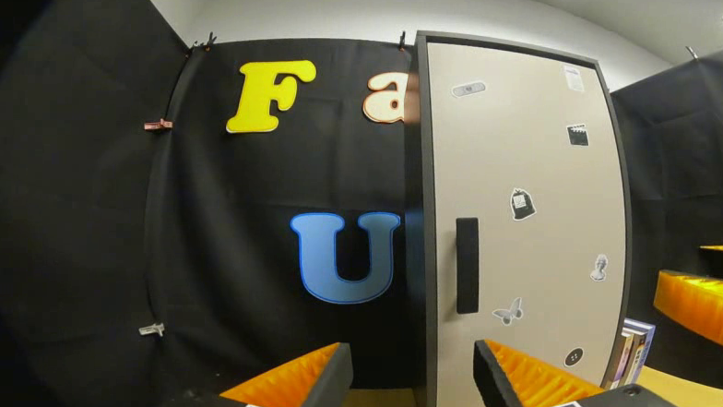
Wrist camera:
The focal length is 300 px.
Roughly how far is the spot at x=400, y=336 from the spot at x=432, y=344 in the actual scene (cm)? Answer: 50.4
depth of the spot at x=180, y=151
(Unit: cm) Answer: 83.5
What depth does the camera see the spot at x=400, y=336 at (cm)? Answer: 82.7
